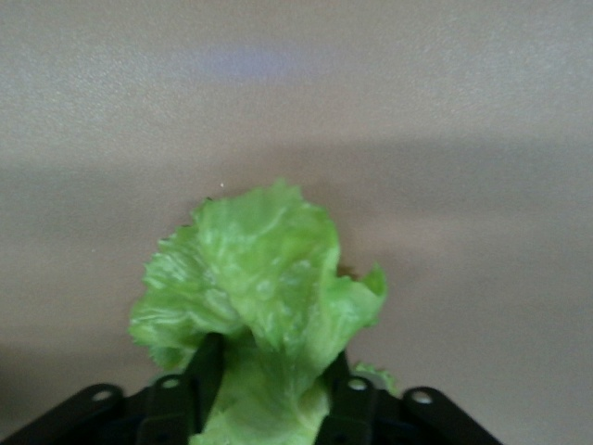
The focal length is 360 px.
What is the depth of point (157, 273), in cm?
13.6
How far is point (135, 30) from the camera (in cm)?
12.5
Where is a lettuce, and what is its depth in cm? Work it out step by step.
Position in the image: (246, 273)
Edge pixels: (147, 265), (331, 361)
Size in pixels = sqrt((331 - 147)^2 + (361 - 265)^2) = 208 px
True size: about 7.7 cm
Distance from the camera = focal length * true size / size in pixels = 360 * 7.7 / 208 = 13.3 cm
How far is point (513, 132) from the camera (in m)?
0.14
